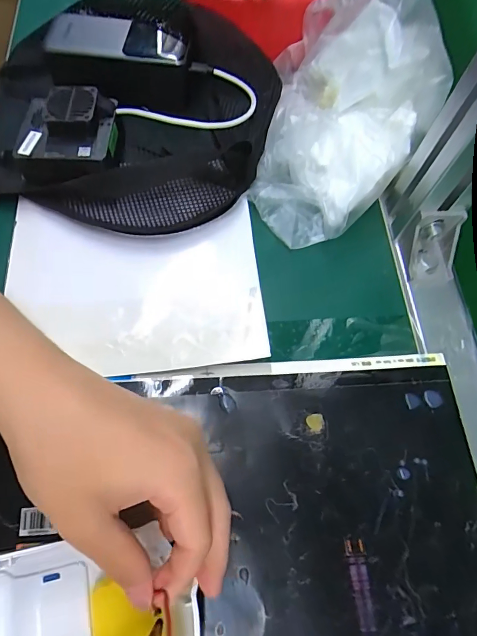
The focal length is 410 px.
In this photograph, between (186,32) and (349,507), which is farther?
(186,32)

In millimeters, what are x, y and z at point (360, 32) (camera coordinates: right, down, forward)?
(93, -222, 328)

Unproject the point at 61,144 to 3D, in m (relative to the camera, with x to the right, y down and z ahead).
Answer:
(-0.143, -0.140, 0.322)

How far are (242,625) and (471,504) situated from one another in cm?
16.0

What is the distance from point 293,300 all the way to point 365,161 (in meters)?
0.12

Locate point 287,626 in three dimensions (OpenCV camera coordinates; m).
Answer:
(0.028, 0.180, 0.236)

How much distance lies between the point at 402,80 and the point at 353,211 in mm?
106

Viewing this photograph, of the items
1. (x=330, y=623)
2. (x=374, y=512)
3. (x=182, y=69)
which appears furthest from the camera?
(x=182, y=69)

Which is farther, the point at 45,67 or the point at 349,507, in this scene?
the point at 45,67

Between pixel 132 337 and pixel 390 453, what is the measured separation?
0.644ft

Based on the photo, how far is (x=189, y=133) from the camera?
334mm

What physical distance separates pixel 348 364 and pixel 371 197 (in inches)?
5.25

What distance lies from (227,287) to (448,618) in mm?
248

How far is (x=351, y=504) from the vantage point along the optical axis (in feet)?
0.87

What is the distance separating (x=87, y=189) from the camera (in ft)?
1.11

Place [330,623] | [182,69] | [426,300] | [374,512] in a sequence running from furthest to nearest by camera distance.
[182,69] → [426,300] → [374,512] → [330,623]

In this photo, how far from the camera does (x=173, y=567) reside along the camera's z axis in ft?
0.60

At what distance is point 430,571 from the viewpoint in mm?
251

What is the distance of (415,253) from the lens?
327 millimetres

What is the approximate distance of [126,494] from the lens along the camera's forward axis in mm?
174

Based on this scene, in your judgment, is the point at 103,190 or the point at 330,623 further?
the point at 103,190

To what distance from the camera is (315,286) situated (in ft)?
1.05

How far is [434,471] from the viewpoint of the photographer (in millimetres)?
274
